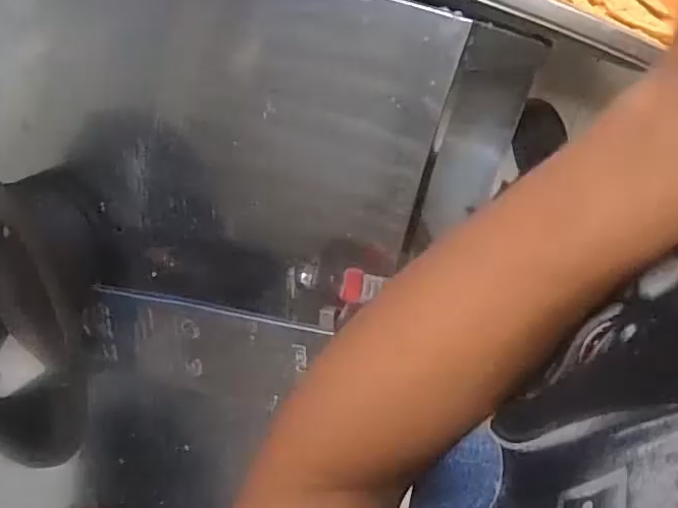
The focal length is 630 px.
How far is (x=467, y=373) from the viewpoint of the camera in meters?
0.231

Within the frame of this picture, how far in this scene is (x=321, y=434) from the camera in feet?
0.844

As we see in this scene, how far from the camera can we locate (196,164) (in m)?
0.611

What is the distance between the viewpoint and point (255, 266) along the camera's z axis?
1.911 ft

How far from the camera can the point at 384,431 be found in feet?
0.800

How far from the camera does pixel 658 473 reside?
0.123m
